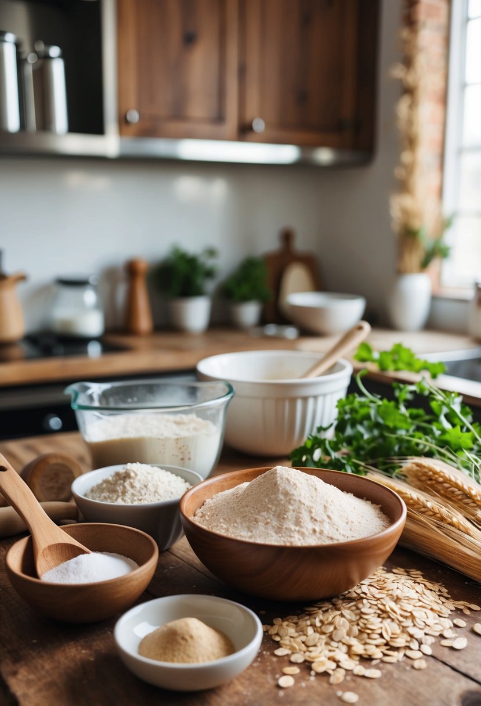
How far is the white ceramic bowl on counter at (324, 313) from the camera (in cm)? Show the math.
Edges: (284, 309), (362, 316)
Real span ≈ 32.1 cm
Apparent span = √((362 − 284)² + (316 − 309)²) = 78 px
Focal length ≈ 670 px
Distance = focal length × real span / apparent span = 670 × 32.1 / 78 = 275.7 cm
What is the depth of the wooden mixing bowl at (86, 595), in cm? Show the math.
Edges: (5, 564), (157, 564)
Real span ≈ 15.3 cm
Apparent span = 157 − 5 = 152 px
Distance = focal length × real span / apparent span = 670 × 15.3 / 152 = 67.4 cm
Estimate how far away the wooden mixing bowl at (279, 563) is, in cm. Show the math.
Edges: (181, 519), (405, 519)
Real span ≈ 23.3 cm
Apparent span = 405 − 181 = 224 px
Distance = focal length × real span / apparent span = 670 × 23.3 / 224 = 69.7 cm
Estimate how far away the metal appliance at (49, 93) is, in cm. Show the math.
Edges: (43, 42), (50, 132)
Real span ≈ 31.8 cm
Apparent span = √((50 − 43)² + (132 − 42)²) = 90 px
Distance = focal length × real span / apparent span = 670 × 31.8 / 90 = 236.7 cm
